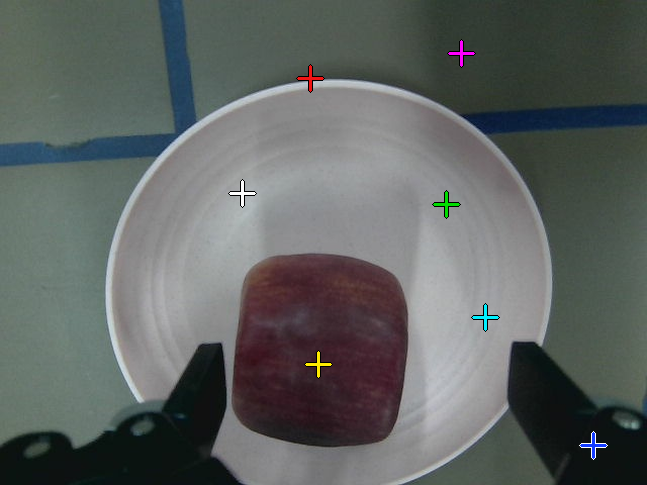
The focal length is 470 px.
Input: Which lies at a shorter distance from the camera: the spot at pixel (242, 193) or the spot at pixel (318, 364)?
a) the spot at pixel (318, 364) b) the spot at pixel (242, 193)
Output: a
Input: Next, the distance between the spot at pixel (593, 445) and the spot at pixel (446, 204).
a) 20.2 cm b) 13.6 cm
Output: b
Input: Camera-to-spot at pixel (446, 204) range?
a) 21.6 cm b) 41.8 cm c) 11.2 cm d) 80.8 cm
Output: a
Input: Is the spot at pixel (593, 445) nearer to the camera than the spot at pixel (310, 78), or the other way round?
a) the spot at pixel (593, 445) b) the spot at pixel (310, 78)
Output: a
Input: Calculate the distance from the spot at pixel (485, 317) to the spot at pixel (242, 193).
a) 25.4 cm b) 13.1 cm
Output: b
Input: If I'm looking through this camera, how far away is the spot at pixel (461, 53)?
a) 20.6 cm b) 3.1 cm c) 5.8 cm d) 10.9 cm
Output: a
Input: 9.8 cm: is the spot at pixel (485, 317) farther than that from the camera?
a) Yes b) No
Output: a
